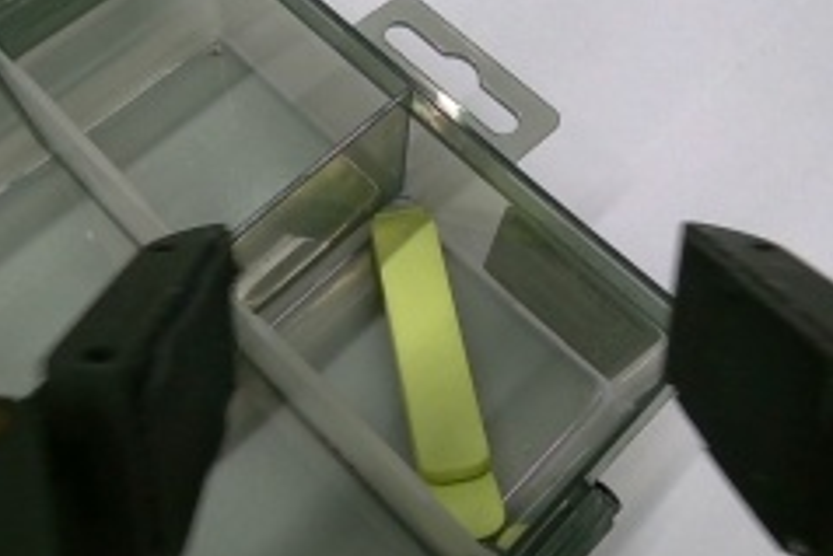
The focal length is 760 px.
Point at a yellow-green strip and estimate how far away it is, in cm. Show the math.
Location: (432, 361)
Edge pixels: (399, 383), (467, 366)
Apparent size = sqrt((467 - 399)^2 + (383 - 366)^2) = 70 px
True size ≈ 1.3 cm
Depth = focal length * true size / apparent size = 760 * 1.3 / 70 = 14.1 cm
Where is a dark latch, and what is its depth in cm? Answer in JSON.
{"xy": [554, 550], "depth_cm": 11.3}
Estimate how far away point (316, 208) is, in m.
0.14
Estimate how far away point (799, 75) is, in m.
0.19
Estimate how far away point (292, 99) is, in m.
0.18
